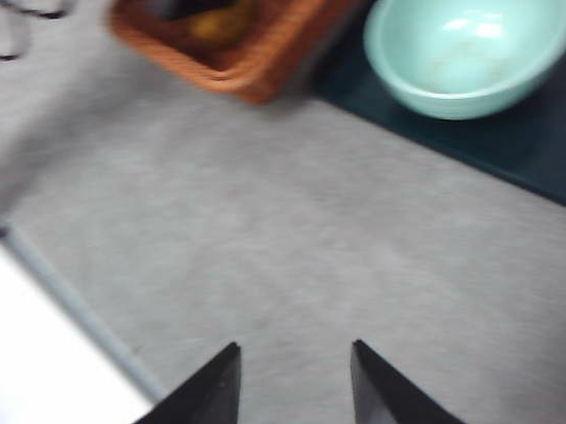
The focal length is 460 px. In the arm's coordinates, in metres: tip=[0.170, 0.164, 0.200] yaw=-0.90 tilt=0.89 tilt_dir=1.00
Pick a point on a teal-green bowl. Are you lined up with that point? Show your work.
Teal-green bowl: pixel (454, 59)
Where the gripper would land if lowered vertically: (406, 422)
Gap right in the picture ≈ 0.064 m
Gap up in the picture ≈ 0.252 m
Picture right, in the arm's axes = (cos(yaw), sin(yaw)) = (cos(-0.90), sin(-0.90)) = (0.622, -0.783)
Picture up, in the arm's axes = (-sin(yaw), cos(yaw)) = (0.783, 0.622)
Move = gap right × picture right + gap up × picture up = 0.064 × (0.622, -0.783) + 0.252 × (0.783, 0.622) = (0.237, 0.107) m
Goal = tip + move = (0.170, 0.164) + (0.237, 0.107) = (0.407, 0.271) m
Distance to move = √(0.237² + 0.107²) = 0.260 m
Lined up (within 0.02 m)? 0.260 ≥ 0.02, so no
